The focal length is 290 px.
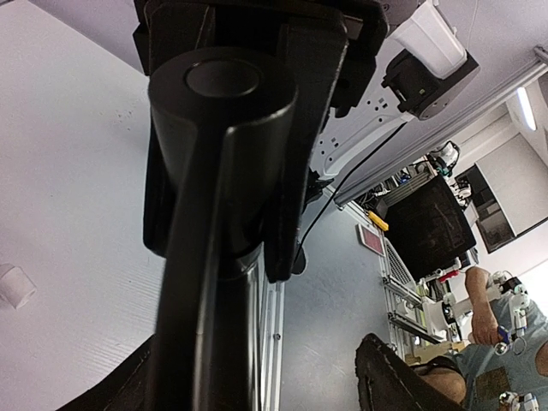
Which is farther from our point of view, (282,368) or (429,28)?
(282,368)

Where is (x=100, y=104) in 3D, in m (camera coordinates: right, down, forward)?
(-0.297, -0.172, 0.445)

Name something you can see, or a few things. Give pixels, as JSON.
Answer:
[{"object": "person", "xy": [483, 322]}]

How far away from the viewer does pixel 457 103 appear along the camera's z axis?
577mm

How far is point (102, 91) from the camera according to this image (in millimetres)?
461

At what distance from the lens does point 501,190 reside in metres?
3.784

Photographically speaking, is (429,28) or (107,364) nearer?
(429,28)

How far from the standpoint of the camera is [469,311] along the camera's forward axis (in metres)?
0.799

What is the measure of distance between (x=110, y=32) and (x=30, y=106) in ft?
0.933

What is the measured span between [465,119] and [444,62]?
417 millimetres

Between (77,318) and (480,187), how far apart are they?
565.8 centimetres

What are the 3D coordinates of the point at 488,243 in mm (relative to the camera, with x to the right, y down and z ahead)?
(3564, 697, 3717)

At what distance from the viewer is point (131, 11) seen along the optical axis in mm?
483

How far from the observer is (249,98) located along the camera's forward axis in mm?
51

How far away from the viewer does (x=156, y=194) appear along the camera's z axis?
73 mm

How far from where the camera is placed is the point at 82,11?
465 millimetres

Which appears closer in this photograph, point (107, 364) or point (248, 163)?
point (248, 163)

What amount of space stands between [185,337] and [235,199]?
3.1cm
